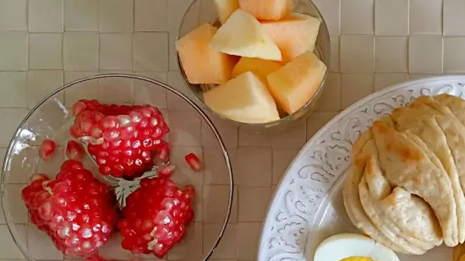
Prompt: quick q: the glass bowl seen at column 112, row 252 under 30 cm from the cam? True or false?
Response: False.

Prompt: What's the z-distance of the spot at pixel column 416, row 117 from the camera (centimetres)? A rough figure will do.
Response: 48 cm.

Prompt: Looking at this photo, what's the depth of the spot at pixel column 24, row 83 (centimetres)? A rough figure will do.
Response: 54 cm.

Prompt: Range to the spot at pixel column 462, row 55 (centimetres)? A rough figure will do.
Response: 54 cm.

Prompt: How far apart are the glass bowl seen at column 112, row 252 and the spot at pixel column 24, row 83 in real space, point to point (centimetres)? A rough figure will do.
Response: 13 cm.

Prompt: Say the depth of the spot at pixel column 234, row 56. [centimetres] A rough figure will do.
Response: 49 cm.

